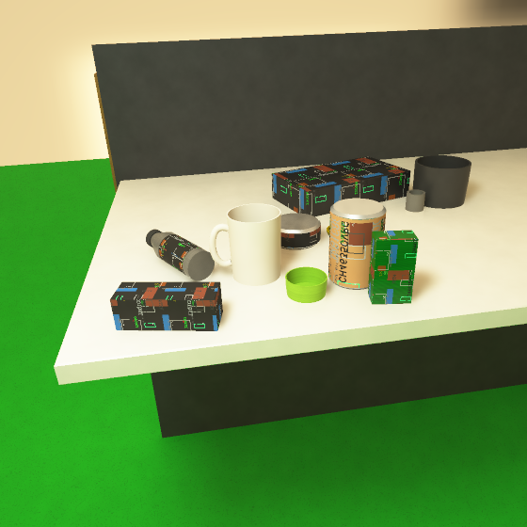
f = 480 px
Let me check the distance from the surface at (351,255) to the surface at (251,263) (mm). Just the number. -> 137
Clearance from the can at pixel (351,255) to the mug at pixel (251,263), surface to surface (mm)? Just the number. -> 68
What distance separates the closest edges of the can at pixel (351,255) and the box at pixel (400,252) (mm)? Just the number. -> 9
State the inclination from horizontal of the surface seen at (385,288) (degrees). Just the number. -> 90
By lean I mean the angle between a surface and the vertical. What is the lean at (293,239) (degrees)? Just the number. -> 0
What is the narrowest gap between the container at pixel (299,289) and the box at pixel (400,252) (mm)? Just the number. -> 55
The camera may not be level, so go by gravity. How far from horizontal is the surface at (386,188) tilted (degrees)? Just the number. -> 90
